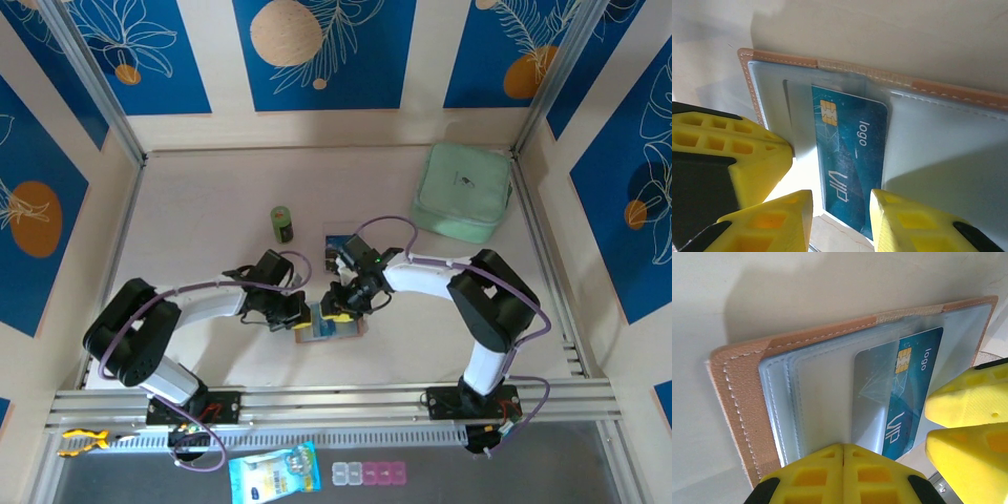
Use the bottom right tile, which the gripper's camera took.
Which of the point at column 907, row 444 and the pale table at column 829, row 289 is the camera farther from? -> The point at column 907, row 444 is deeper.
What's the distance to the open card holder at column 735, row 393 from the camera position (centimetres)? Roughly is fine. -> I'd estimate 6 cm.
camera to the point at column 832, row 388 distance pls
Answer in centimetres. Roughly is fine. -> Depth: 8 cm.
distance camera the point at column 836, row 398
Answer in centimetres. Roughly is fine. -> About 8 cm.
Work out how far the point at column 707, row 358 is from the camera's viewpoint. Answer in centimetres. Roughly is fine. -> It's about 6 cm away.
What's the depth of the point at column 771, row 332 in this frame (centimetres)? Roughly is fine. -> Looks like 6 cm.
The point at column 743, row 394: more than 9.8 cm from the lens or not? -> No.
Estimate how far from the lens the point at column 831, row 324 is. Answer in centimetres. Roughly is fine. -> Maybe 7 cm.
